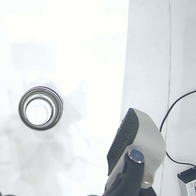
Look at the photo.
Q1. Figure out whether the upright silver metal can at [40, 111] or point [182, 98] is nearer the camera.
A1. the upright silver metal can at [40, 111]

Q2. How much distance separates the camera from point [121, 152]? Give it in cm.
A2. 9 centimetres

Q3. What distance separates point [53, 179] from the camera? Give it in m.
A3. 0.23 metres

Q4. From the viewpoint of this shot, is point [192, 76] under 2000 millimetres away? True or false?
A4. true

